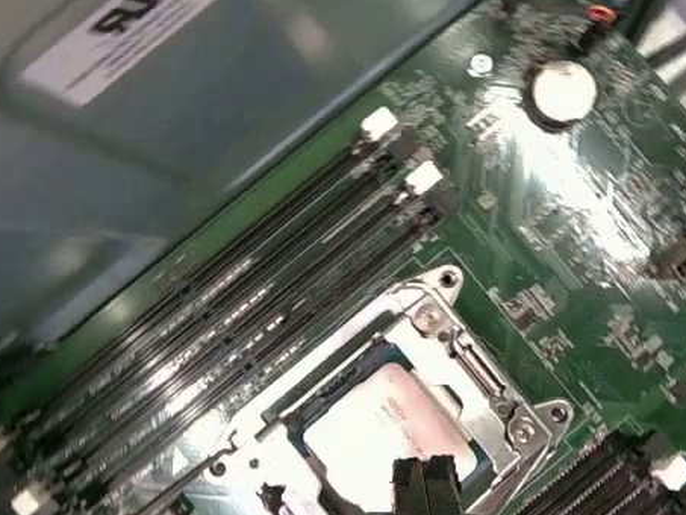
Q: In this picture, how far from the camera is the cpu located at (x=377, y=430)? Answer in millimeters.
A: The depth is 186 millimetres.
Q: Depth of the surface at (x=533, y=32) from the viewer? Answer in millimeters.
A: Around 193 millimetres.
Q: Please compute the straight-line distance between the surface at (x=170, y=406) and the cpu located at (x=377, y=430). Answer in millimeters.
A: approx 67 millimetres
Q: Work out how far the surface at (x=464, y=126) is from the camera's viewpoint. Answer in millimeters.
A: Roughly 194 millimetres from the viewpoint.
Q: Depth of the surface at (x=267, y=497) from the viewer? Answer in millimeters.
A: About 191 millimetres.
Q: Camera distance of the surface at (x=58, y=490)? Answer in millimeters.
A: The camera is 187 millimetres from the surface at (x=58, y=490).
